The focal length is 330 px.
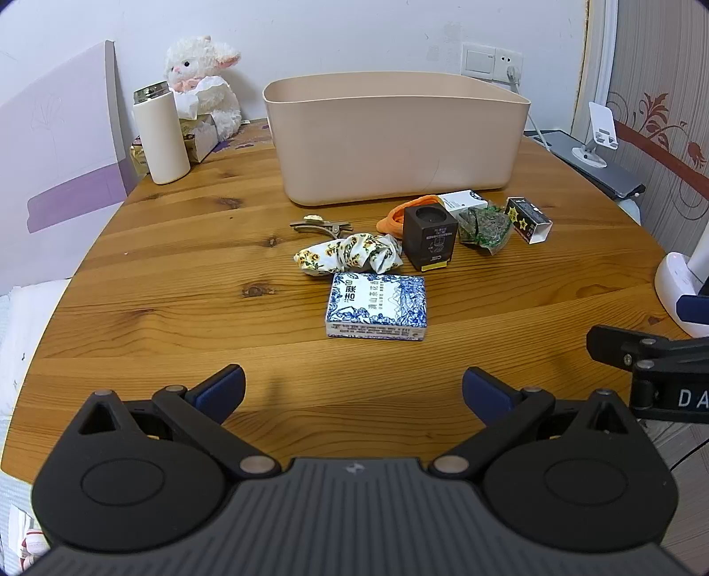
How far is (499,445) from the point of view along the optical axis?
0.214 feet

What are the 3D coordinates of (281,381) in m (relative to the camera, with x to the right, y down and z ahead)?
(-0.046, 0.057, 0.193)

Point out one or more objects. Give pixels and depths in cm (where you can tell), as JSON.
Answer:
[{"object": "plush lamb", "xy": [202, 84], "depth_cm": 45.6}, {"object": "orange cloth", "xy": [394, 217], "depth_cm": 28.7}, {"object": "white box", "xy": [463, 199]}, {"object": "metal clip", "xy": [321, 226], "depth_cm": 29.1}, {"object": "white bottle", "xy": [160, 134], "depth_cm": 36.6}, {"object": "dark cube box", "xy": [430, 236], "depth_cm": 23.8}]

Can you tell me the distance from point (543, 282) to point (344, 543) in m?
0.27

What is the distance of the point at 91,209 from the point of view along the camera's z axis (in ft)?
1.84

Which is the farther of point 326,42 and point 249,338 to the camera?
point 326,42

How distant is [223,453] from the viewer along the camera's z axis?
0.06 metres

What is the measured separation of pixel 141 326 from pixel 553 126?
3.352 ft

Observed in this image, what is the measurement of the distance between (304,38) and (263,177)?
39.1 centimetres

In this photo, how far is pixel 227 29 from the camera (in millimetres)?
479

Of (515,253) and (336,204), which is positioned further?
(336,204)

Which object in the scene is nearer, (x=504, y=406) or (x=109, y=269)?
(x=504, y=406)

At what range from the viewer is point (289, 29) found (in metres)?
0.51

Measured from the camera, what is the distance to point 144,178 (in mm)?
448

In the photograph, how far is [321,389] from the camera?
0.621 ft

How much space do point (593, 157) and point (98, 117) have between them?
1112 mm

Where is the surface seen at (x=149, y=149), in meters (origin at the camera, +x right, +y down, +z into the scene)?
(-0.296, -0.198, 0.375)

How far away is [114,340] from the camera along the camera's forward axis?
213 mm
